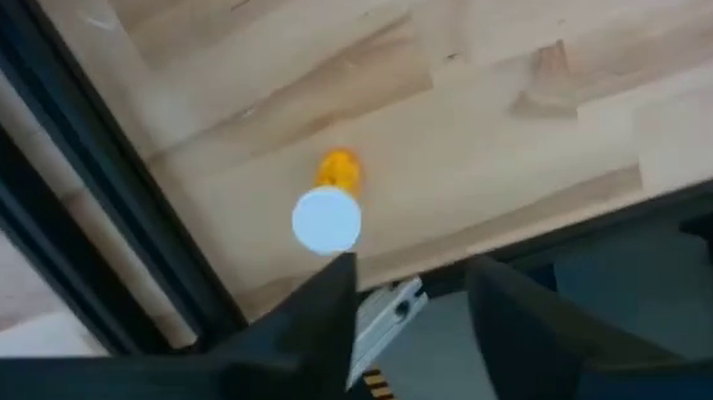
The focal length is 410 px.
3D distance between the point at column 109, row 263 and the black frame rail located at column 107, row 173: 68 mm.
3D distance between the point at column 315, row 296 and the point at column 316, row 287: 5 mm.
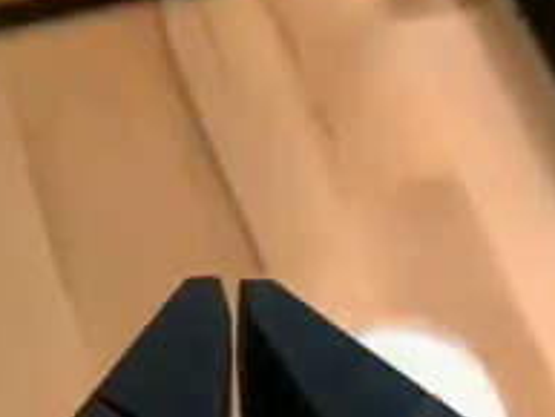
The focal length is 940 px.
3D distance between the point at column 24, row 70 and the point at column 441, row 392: 152 mm.
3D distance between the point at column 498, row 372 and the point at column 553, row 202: 62 mm.
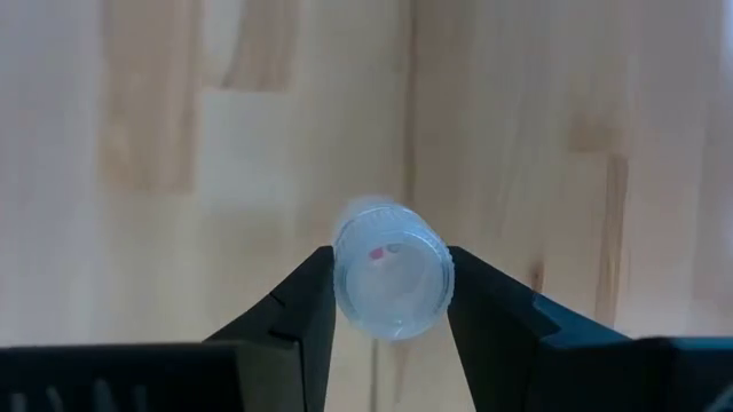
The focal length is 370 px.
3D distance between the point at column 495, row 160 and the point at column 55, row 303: 215 mm.
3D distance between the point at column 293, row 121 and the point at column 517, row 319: 137 mm.
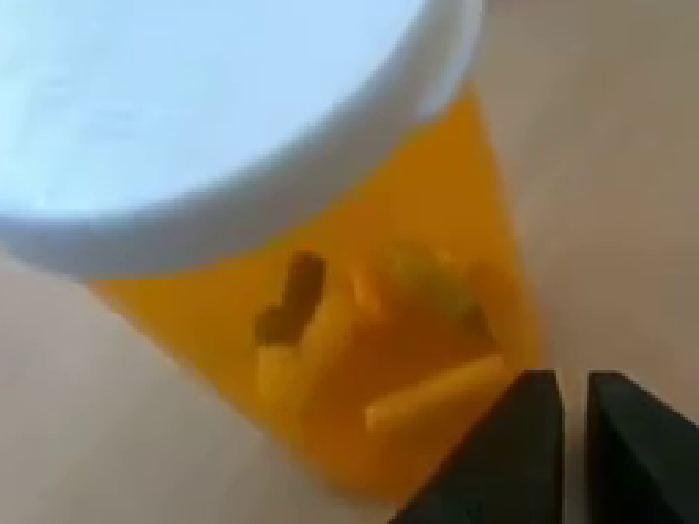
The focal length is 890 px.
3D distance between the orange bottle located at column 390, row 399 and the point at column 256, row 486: 30 mm.
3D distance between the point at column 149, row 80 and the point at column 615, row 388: 58 mm.
